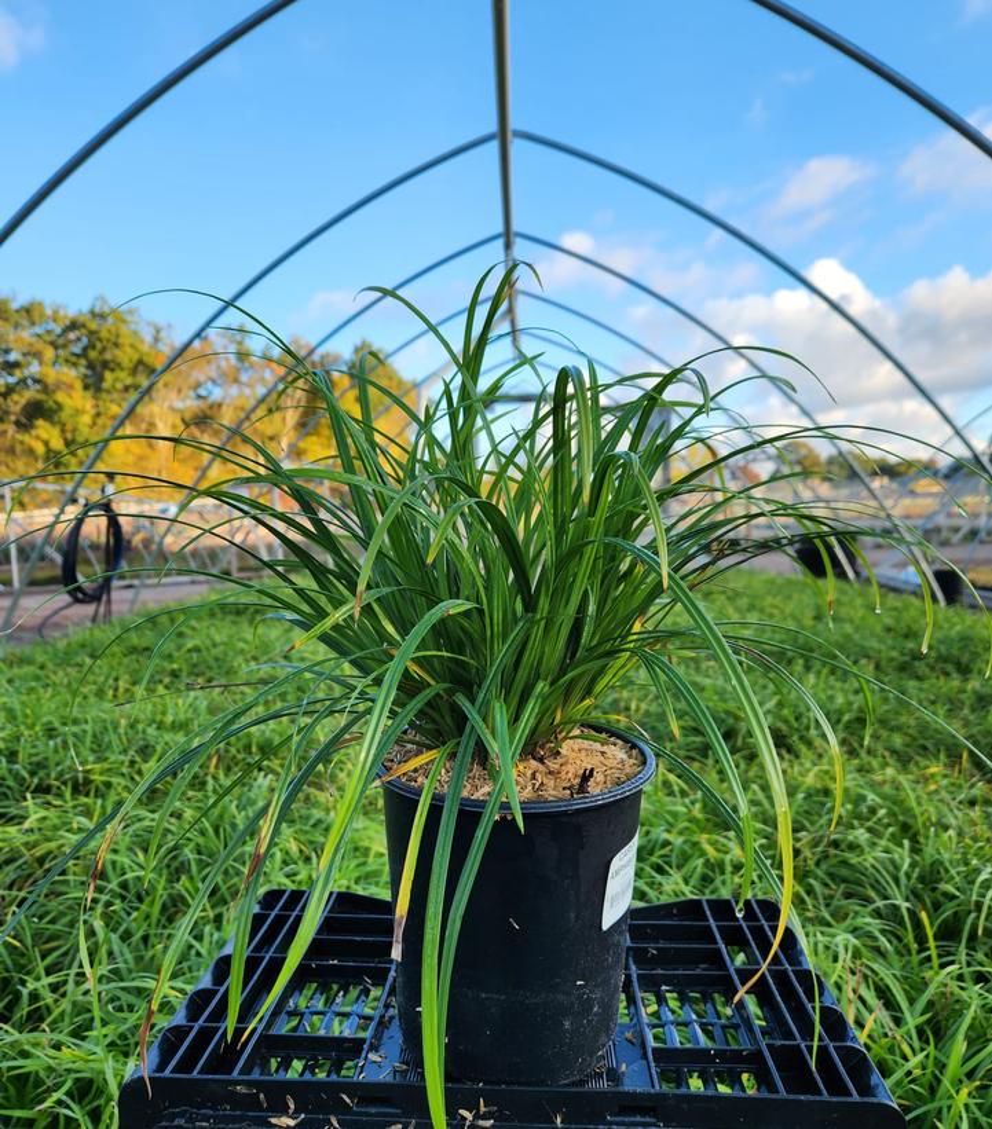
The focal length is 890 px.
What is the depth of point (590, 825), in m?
0.504
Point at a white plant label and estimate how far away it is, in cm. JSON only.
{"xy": [619, 884], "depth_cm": 53.1}
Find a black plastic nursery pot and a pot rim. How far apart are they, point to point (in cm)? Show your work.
Black plastic nursery pot: pixel (527, 933), depth ≈ 50.0 cm
Pot rim: pixel (559, 802), depth ≈ 48.9 cm
Difference in the image plane ≈ 7.8 cm
Depth difference = 50.0 - 48.9 = 1.1 cm
Distance = √(difference in the image plane² + depth difference²) = √(7.8² + 1.1²) = 7.9 cm
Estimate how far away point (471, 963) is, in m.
0.504
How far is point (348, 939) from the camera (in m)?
0.623
